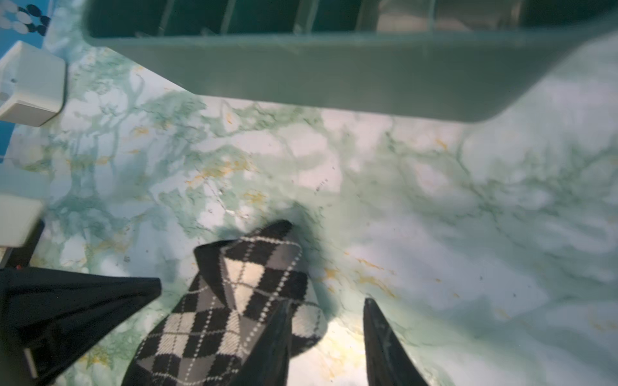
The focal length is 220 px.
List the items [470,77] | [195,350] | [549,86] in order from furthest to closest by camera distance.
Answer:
[195,350], [549,86], [470,77]

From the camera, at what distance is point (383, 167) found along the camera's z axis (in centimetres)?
15.6

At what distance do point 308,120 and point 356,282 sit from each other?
0.416ft

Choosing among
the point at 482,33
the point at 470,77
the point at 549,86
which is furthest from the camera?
the point at 549,86

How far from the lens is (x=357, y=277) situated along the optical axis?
15.4 centimetres

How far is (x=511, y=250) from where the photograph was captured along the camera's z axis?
12.1 cm

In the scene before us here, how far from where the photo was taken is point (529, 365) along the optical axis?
0.369ft

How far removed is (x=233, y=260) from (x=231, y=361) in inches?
3.10

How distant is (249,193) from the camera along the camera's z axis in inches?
7.85

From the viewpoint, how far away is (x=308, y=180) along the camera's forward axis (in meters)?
0.18

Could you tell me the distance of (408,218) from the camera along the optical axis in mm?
145

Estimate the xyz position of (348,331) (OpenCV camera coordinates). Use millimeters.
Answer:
(29, 91, 152)

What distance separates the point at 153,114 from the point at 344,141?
0.24 m

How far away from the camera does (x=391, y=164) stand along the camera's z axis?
0.504 feet

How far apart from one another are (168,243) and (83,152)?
0.658ft

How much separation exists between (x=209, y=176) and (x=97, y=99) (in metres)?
0.23

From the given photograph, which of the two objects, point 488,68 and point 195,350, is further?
point 195,350

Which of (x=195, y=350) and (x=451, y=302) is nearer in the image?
(x=451, y=302)

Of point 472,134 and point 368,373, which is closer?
point 368,373

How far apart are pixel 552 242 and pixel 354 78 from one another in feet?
0.47

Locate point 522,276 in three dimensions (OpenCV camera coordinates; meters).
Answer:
(0.125, 0.046, 0.118)

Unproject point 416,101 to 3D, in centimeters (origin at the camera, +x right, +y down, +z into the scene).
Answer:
(6.5, -5.2, 12.4)

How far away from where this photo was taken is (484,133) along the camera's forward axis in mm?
133
